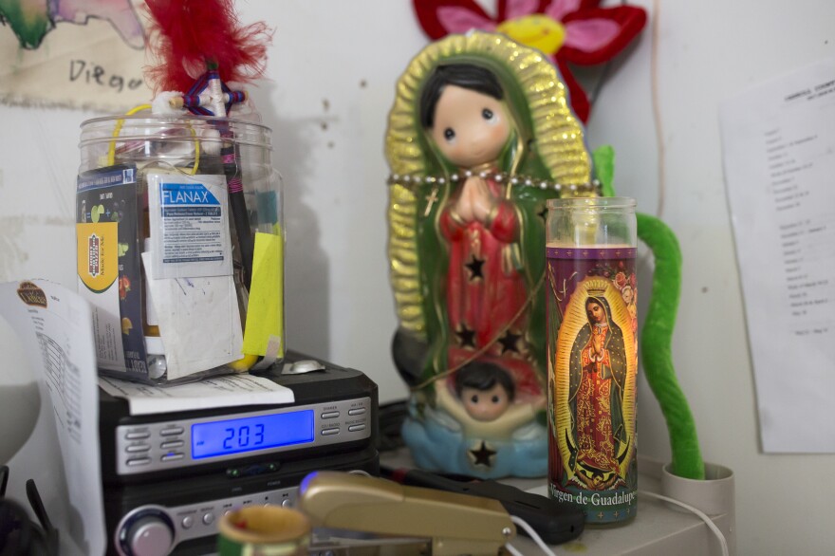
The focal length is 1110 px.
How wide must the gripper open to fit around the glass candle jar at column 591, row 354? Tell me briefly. About 5.5 centimeters, judging by the image.
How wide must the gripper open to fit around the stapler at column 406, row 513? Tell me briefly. About 3.0 centimeters, judging by the image.
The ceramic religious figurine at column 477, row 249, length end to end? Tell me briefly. Approximately 31.9 centimeters.
